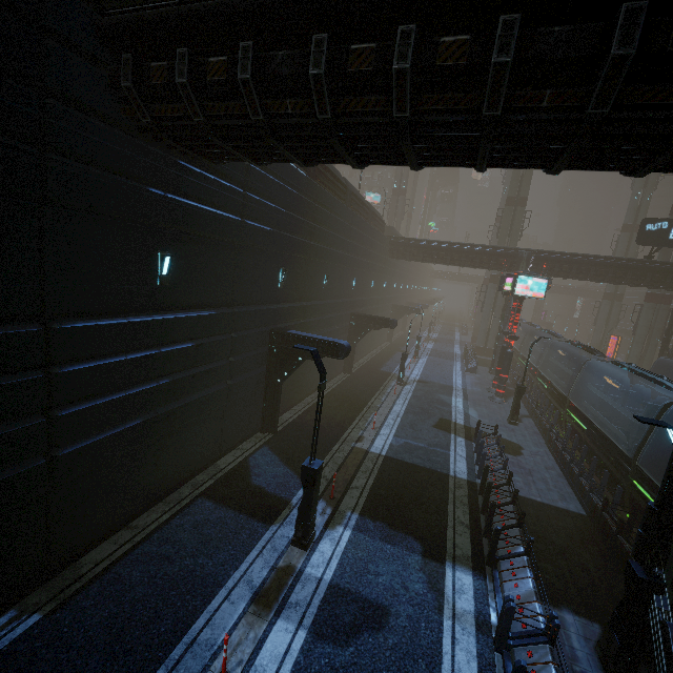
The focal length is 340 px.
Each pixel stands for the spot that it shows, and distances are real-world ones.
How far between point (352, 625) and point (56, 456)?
751cm

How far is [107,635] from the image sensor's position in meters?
6.72

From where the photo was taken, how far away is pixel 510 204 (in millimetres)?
39281

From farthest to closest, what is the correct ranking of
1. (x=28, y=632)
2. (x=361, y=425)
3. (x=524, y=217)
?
1. (x=524, y=217)
2. (x=361, y=425)
3. (x=28, y=632)

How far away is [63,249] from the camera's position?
6.82 metres

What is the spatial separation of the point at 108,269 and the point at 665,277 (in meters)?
37.9

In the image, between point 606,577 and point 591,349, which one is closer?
point 606,577

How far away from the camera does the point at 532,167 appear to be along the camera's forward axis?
6.56m

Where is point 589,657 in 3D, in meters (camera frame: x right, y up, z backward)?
(5.67, -7.20, -7.55)

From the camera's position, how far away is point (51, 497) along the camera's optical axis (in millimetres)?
7488

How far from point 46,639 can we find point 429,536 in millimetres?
9446

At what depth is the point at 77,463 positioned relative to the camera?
7688 mm

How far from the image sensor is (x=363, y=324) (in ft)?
84.8

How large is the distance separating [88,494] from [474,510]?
1198cm

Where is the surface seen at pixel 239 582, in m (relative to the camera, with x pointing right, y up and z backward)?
(-2.38, -6.00, -8.22)

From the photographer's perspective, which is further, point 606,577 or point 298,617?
point 606,577

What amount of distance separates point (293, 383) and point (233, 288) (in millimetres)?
8056

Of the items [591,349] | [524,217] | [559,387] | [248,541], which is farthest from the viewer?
[524,217]

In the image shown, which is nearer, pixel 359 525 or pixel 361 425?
pixel 359 525

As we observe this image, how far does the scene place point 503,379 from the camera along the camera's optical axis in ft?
81.4

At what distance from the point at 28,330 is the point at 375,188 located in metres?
76.6

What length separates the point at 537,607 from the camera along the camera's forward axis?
7793 millimetres

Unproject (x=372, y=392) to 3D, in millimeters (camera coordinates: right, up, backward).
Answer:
(2512, -3895, -23297)
